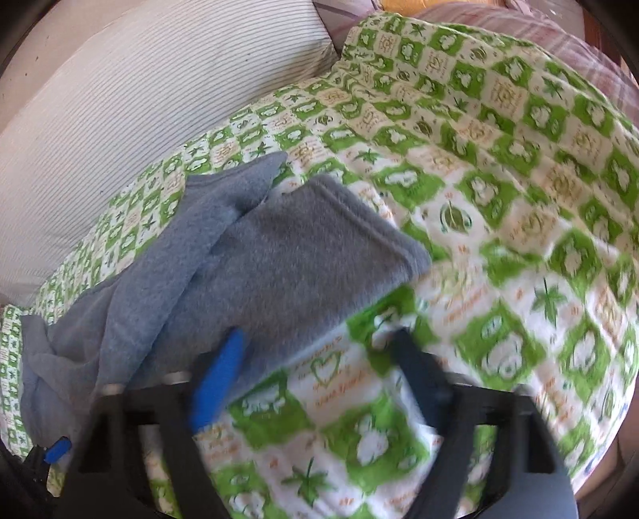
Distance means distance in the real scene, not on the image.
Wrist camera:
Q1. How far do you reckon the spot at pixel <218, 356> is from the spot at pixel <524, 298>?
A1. 14.5 centimeters

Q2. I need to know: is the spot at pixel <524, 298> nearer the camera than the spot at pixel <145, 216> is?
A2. yep

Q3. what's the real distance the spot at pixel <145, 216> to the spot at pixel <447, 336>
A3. 30.7 centimeters

